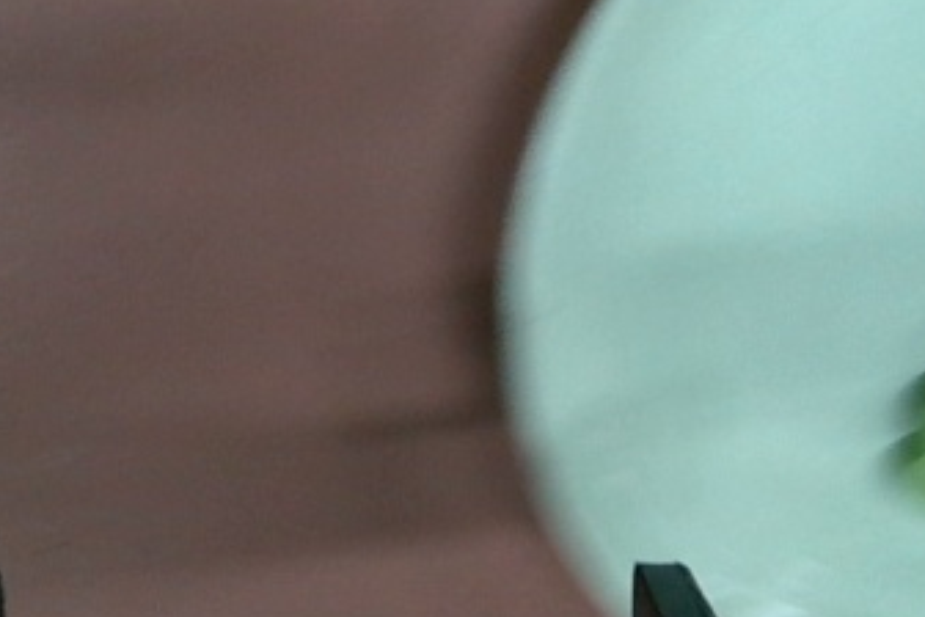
Prompt: Horizontal alignment with the light green plate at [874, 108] requires moving which way, left or right?
Response: right

Prompt: In the robot's wrist image, does the tool tip move up or down to aim at the light green plate?
Response: up

Prompt: How far back from the lens is the light green plate (cm)? Leave out the unit.
Response: 19.2

